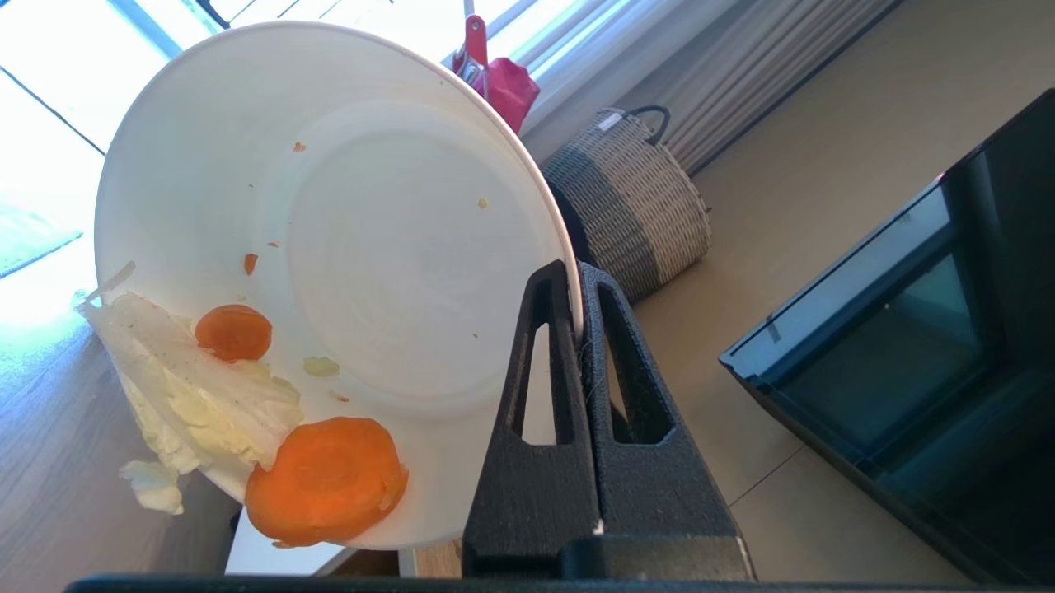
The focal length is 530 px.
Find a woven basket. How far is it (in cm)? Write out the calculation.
Position in the image: (624, 190)
Endpoints: (595, 117), (664, 284)
Size in the image = sqrt((664 - 595)^2 + (284 - 117)^2) = 181 px
Real size: about 39.2 cm
Depth = focal length * real size / size in the image = 530 * 39.2 / 181 = 114.8 cm
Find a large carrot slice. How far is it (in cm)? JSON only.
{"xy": [331, 487], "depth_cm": 14.3}
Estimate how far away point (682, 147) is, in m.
1.34
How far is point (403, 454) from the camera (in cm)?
15.6
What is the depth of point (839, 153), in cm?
114.4
